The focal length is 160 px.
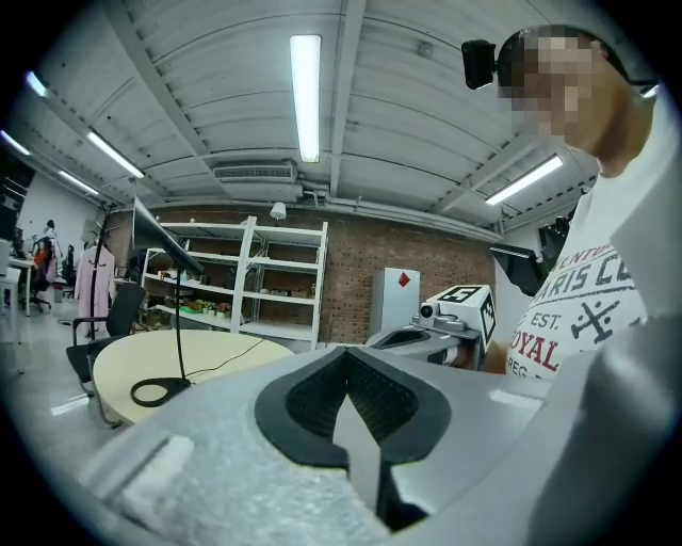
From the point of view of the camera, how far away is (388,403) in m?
0.064

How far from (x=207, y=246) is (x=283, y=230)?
1685 mm

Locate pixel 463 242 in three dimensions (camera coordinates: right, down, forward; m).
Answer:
(2.372, -0.525, 2.731)

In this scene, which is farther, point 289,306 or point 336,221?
point 336,221

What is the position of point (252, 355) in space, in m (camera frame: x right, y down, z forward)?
(-0.471, 0.450, 0.712)

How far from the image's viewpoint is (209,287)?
5.418ft

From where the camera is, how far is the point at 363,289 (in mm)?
2434

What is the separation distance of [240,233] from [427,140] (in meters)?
2.583

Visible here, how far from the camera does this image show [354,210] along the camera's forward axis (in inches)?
93.44

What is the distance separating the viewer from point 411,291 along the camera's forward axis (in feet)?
6.221

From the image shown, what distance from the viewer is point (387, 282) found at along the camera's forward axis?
1.887 metres

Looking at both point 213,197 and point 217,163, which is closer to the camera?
point 217,163

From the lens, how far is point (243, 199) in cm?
236.5

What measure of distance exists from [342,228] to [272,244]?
45.25 inches

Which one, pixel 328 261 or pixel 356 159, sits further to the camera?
pixel 328 261

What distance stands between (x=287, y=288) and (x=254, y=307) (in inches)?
22.62

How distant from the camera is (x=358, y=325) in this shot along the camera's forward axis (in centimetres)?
234.4

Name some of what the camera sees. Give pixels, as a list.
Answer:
- lamp (160, 237)
